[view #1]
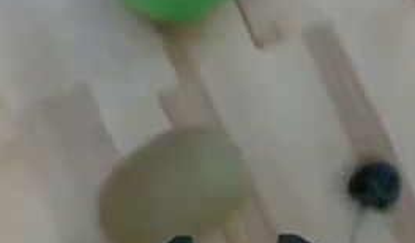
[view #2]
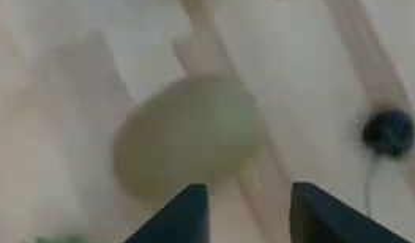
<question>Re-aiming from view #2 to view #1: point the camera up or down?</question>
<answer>Up.</answer>
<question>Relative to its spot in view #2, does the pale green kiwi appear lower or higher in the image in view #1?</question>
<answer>Lower.</answer>
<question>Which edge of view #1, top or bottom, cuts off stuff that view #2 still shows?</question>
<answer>Bottom.</answer>
